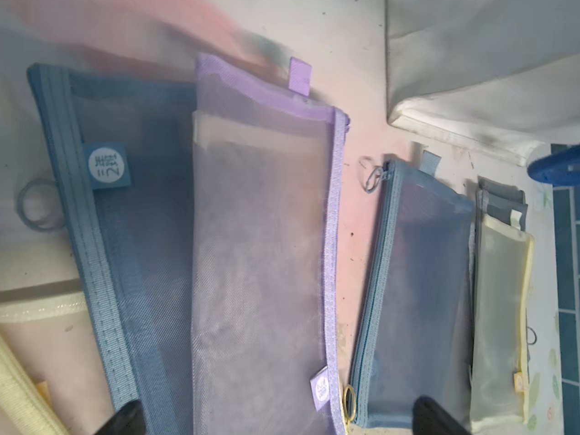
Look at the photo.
Describe the move, relative to the hand, that would put the fingertips at the canvas bag seen at (514, 30). Right: 17.6cm / up: 10.8cm / forward: 20.3cm.
Is the purple pouch seen at (262, 243) positioned less than 7cm from the arm's fingertips? No.
